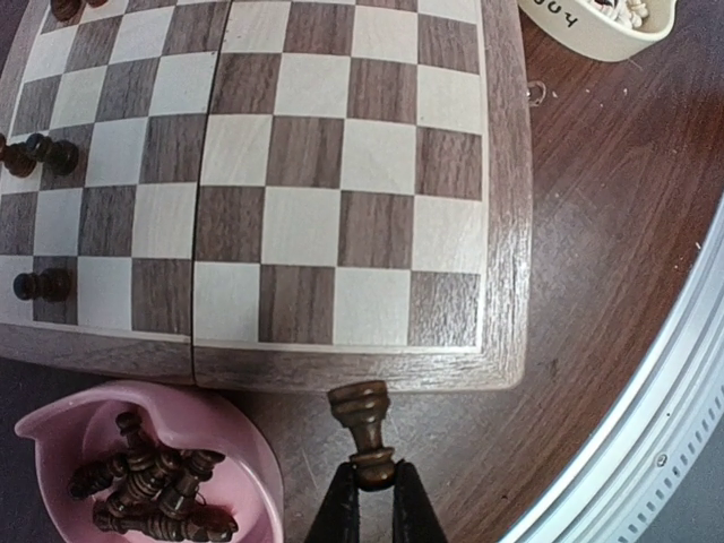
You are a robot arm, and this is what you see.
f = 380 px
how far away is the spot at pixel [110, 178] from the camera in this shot Roughly 13.4 centimeters
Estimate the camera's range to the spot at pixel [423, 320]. Roughly 15.3 centimeters
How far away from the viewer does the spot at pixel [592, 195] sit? Roughly 18.9 centimeters
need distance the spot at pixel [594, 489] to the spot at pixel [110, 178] Roughly 32.2 centimeters
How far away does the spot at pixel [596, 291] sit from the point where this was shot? Roughly 19.1 centimeters
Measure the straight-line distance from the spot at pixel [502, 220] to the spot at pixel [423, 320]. Roughly 5.5 centimeters
